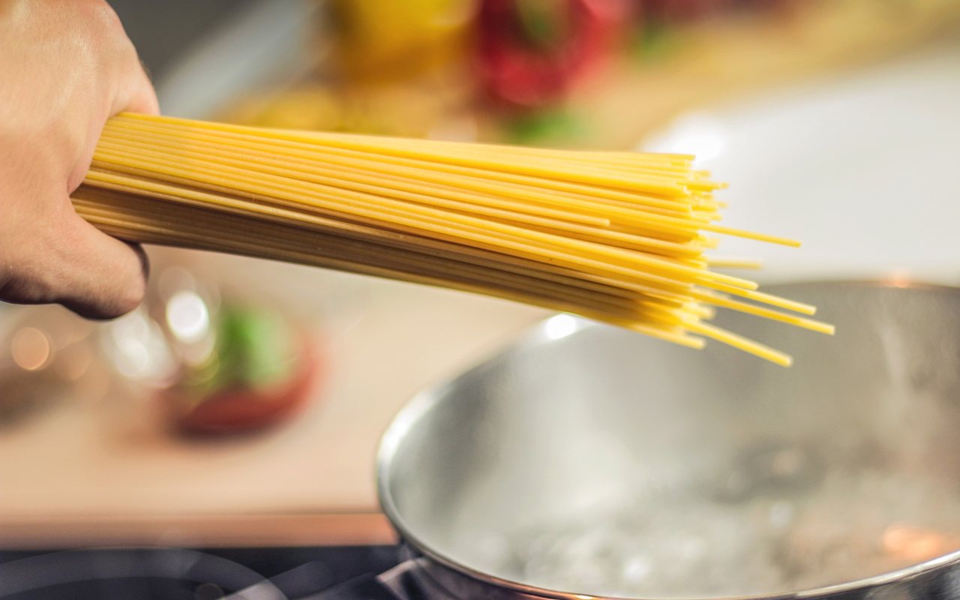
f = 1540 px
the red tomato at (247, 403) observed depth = 69.8 cm
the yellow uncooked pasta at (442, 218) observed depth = 39.3 cm
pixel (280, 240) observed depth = 40.8 cm
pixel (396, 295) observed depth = 83.4 cm
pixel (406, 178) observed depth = 40.1 cm
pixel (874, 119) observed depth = 91.5 cm
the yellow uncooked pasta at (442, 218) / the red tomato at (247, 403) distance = 32.7 cm
